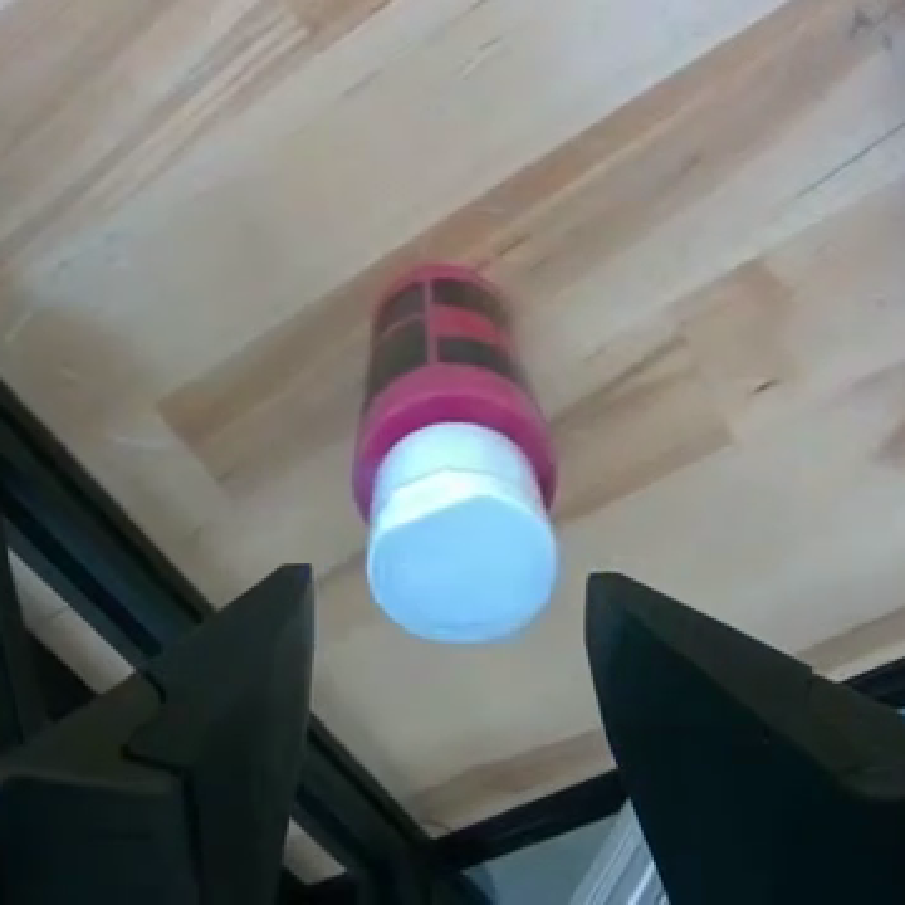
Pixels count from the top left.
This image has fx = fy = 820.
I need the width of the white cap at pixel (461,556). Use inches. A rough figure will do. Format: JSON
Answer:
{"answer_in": 1}
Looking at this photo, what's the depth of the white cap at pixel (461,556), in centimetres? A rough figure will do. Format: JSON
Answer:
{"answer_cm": 11}
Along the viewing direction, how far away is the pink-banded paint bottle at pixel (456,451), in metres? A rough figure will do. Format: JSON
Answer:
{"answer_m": 0.12}
